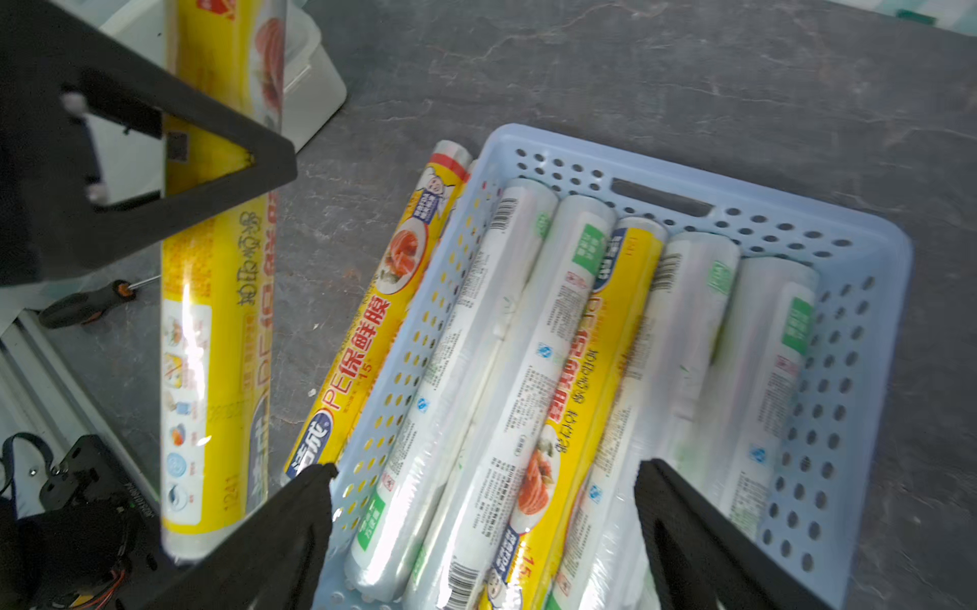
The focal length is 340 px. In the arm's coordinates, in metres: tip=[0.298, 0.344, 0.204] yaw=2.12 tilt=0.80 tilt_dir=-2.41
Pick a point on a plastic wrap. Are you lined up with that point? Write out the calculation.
Plastic wrap: at (653, 414)
Spot straight below the gripper: (522, 448)
Offset right in the image ≈ 0.086 m
Offset up in the image ≈ 0.021 m
Image right, in the arm's axes = (cos(yaw), sin(yaw)) = (cos(2.12), sin(2.12)) = (-0.522, 0.853)
Image up, in the arm's axes = (-sin(yaw), cos(yaw)) = (-0.853, -0.522)
Move = offset right × image right + offset up × image up = 0.086 × (-0.522, 0.853) + 0.021 × (-0.853, -0.522) = (-0.063, 0.062) m
Target = tip + move = (0.298, 0.344) + (-0.063, 0.062) = (0.235, 0.406) m
Length of the move = √((-0.063)² + 0.062²) = 0.088 m
Lined up (within 0.02 m)? 0.088 ≥ 0.02, so no
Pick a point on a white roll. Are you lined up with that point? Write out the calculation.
White roll: at (493, 460)
Spot straight below the gripper: (522, 448)
Offset right in the image ≈ -0.019 m
Offset up in the image ≈ -0.007 m
Image right, in the arm's axes = (cos(yaw), sin(yaw)) = (cos(2.12), sin(2.12)) = (-0.522, 0.853)
Image up, in the arm's axes = (-sin(yaw), cos(yaw)) = (-0.853, -0.522)
Move = offset right × image right + offset up × image up = -0.019 × (-0.522, 0.853) + (-0.007) × (-0.853, -0.522) = (0.016, -0.013) m
Target = tip + move = (0.298, 0.344) + (0.016, -0.013) = (0.314, 0.331) m
Length of the move = √(0.016² + (-0.013)²) = 0.021 m
Lined up (within 0.02 m)? 0.021 ≥ 0.02, so no
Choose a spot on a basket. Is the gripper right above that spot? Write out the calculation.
Basket: at (860, 252)
Spot straight below the gripper: (522, 448)
Offset right in the image ≈ 0.204 m
Offset up in the image ≈ 0.106 m
Image right, in the arm's axes = (cos(yaw), sin(yaw)) = (cos(2.12), sin(2.12)) = (-0.522, 0.853)
Image up, in the arm's axes = (-sin(yaw), cos(yaw)) = (-0.853, -0.522)
Move = offset right × image right + offset up × image up = 0.204 × (-0.522, 0.853) + 0.106 × (-0.853, -0.522) = (-0.197, 0.119) m
Target = tip + move = (0.298, 0.344) + (-0.197, 0.119) = (0.101, 0.463) m
Length of the move = √((-0.197)² + 0.119²) = 0.230 m
Lined up (within 0.02 m)? 0.230 ≥ 0.02, so no
